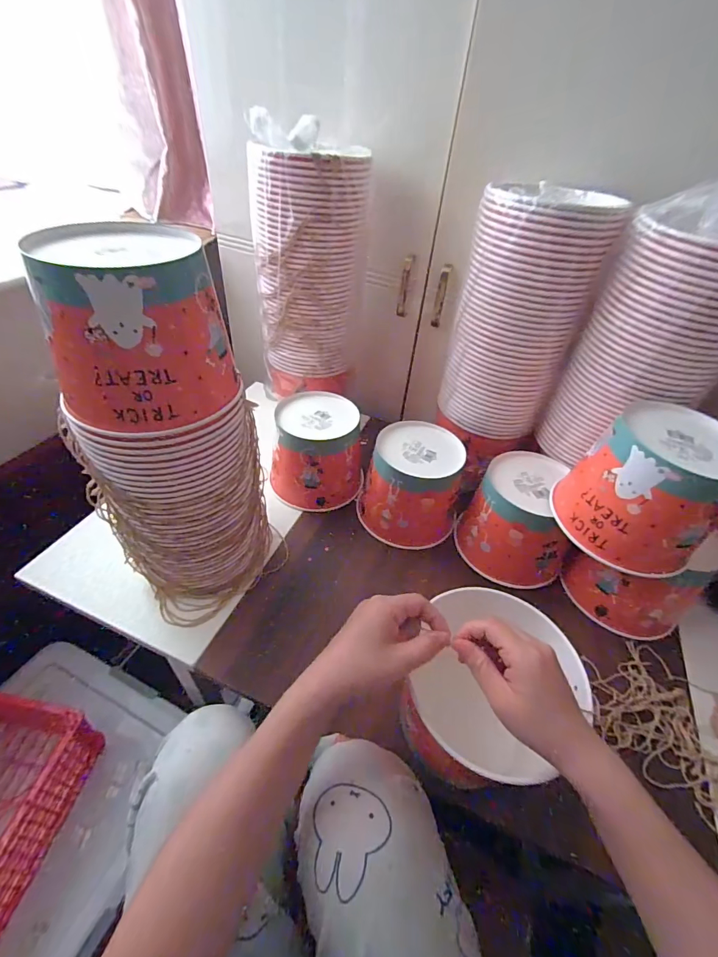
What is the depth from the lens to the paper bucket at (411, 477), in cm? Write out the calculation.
Edge pixels: (423, 421), (398, 549)
True size across the view ≈ 20.4 cm
Apparent size = √((423 − 398)² + (549 − 421)²) = 130 px
Focal length ≈ 400 px
Depth = focal length × true size / apparent size = 400 × 20.4 / 130 = 62.8 cm
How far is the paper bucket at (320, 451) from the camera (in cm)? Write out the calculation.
Edge pixels: (316, 391), (316, 512)
True size across the view ≈ 20.3 cm
Apparent size = 512 − 391 = 121 px
Depth = focal length × true size / apparent size = 400 × 20.3 / 121 = 67.1 cm
